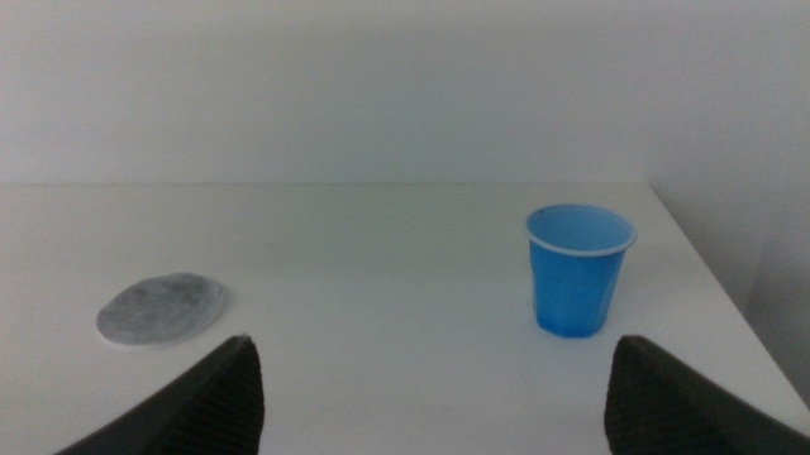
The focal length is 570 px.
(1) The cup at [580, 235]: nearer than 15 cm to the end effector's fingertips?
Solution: No.
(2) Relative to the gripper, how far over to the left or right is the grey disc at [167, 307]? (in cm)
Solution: Probably 18.8 cm to the left.
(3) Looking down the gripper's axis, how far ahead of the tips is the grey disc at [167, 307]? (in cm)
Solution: 29.0 cm forward.
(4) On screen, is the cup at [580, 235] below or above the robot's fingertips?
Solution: The cup at [580, 235] appears above the robot's fingertips in the camera image.
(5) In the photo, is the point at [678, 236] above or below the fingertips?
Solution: The point at [678, 236] appears above the fingertips in the photo.
